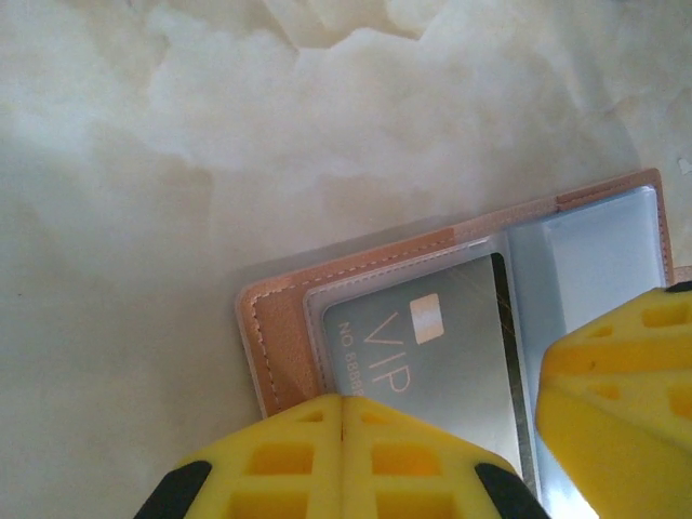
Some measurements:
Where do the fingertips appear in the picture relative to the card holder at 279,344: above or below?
below
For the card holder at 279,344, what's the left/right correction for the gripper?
1.4 cm to the left
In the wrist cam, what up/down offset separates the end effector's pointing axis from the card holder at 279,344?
1.6 cm up
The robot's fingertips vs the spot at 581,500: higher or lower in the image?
higher
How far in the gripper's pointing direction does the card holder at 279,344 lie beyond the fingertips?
0.5 cm
